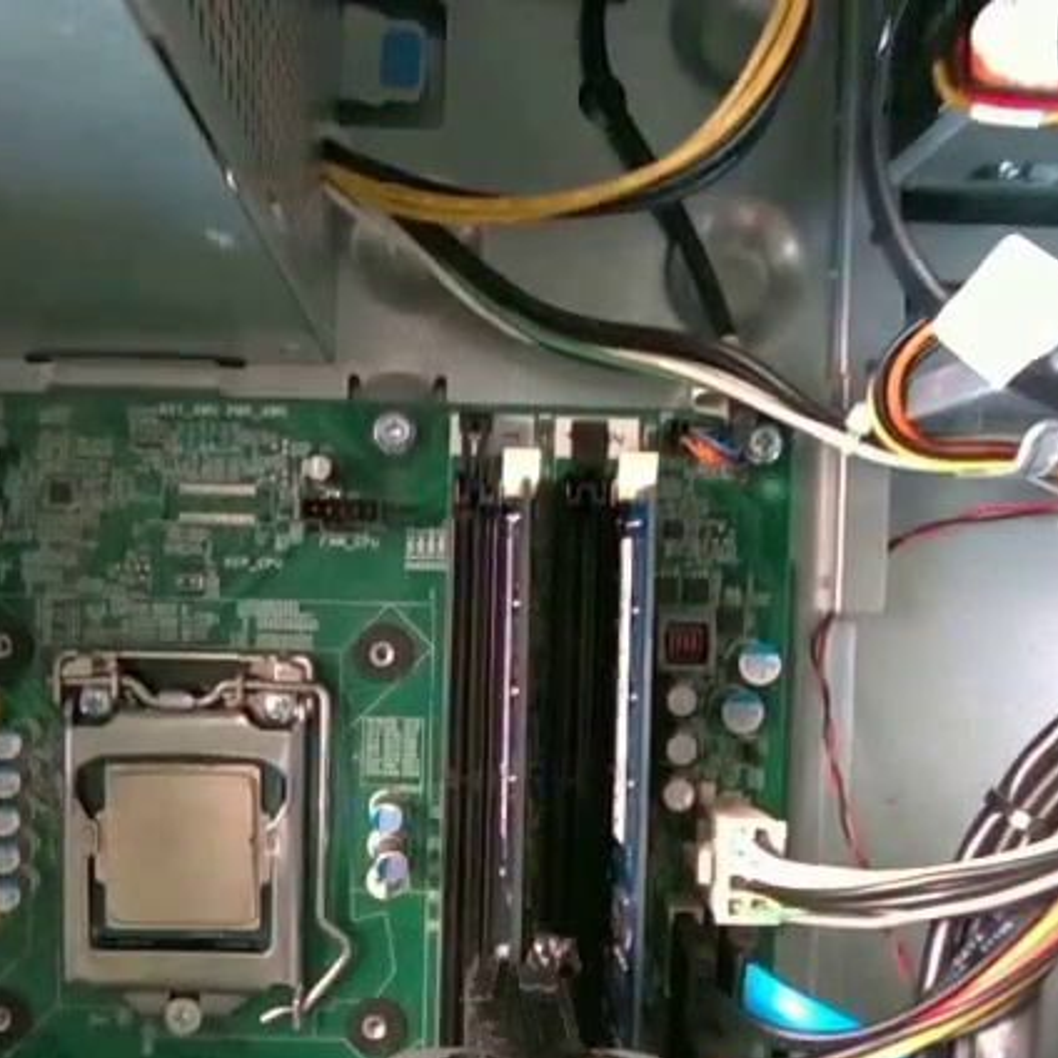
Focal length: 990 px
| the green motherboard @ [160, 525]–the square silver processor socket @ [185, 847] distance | 2.5 inches. |
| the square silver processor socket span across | 1.3 inches. |
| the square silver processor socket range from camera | 7.5 inches. |
